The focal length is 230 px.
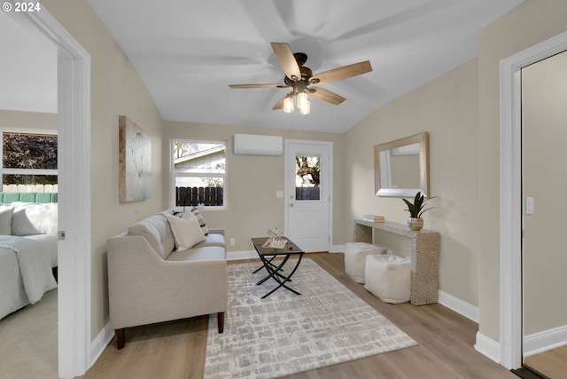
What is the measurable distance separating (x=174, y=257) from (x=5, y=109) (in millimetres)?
3633

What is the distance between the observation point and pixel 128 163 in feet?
6.98

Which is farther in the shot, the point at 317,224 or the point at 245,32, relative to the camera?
the point at 317,224

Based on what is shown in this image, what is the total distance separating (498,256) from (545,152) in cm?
88

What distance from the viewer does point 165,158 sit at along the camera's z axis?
3.73 meters

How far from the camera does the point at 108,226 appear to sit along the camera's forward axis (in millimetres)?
1842

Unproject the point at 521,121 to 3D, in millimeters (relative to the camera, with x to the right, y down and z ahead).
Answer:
(1576, -452, 1530)

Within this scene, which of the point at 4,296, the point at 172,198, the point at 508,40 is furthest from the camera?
the point at 172,198

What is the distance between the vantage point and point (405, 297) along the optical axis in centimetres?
243

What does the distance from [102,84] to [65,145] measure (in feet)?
1.96

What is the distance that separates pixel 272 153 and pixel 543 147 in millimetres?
3132

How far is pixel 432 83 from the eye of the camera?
258cm

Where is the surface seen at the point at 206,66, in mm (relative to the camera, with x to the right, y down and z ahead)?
(-803, -1290, 2420)

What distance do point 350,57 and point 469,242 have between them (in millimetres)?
2120

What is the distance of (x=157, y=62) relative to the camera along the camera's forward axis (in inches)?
92.5

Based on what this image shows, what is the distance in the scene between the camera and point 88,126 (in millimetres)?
1529

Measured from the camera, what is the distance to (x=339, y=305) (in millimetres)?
2357

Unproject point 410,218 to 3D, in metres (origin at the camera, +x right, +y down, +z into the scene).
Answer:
(1.42, 0.33, 2.58)

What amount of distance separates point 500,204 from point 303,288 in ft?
6.63

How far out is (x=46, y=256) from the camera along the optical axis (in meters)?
2.50

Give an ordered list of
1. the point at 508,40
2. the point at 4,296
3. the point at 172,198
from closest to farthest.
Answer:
1. the point at 508,40
2. the point at 4,296
3. the point at 172,198

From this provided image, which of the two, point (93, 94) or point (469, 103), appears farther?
point (469, 103)

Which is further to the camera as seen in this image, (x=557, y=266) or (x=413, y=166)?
(x=413, y=166)
